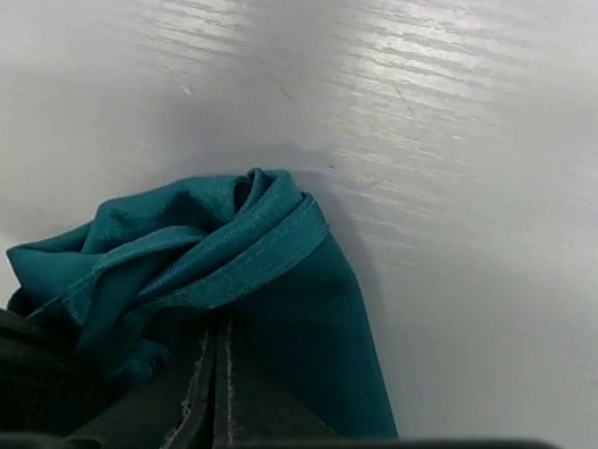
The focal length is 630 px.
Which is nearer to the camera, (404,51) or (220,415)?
(220,415)

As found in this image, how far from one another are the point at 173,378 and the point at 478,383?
7.5 centimetres

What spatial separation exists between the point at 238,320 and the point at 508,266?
5.9cm

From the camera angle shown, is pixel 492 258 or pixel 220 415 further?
pixel 492 258

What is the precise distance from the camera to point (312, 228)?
0.137m

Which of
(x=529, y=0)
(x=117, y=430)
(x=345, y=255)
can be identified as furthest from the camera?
(x=345, y=255)

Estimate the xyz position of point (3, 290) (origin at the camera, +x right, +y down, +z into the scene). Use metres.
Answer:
(-0.092, 0.020, 0.187)

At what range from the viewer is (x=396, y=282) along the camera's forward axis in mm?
145

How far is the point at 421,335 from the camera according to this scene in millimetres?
145

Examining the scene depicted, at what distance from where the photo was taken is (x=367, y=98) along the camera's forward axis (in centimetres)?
14.1

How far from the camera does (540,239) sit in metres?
0.134

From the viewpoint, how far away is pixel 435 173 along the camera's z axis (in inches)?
5.46

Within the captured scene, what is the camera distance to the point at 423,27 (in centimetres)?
13.5

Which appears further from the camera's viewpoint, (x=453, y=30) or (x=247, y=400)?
(x=453, y=30)

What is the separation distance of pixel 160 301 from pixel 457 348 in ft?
0.220

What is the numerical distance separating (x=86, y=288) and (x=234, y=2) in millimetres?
74

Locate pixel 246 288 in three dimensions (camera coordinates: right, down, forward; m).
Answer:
(-0.011, 0.014, 0.133)

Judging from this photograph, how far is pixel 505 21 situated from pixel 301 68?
0.143ft

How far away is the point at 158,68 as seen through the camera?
157 millimetres

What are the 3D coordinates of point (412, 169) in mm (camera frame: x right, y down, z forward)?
(24, -12, 140)

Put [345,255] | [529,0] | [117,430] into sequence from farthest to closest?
1. [345,255]
2. [529,0]
3. [117,430]

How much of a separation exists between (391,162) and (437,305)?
0.034 m

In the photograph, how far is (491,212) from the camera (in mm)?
136
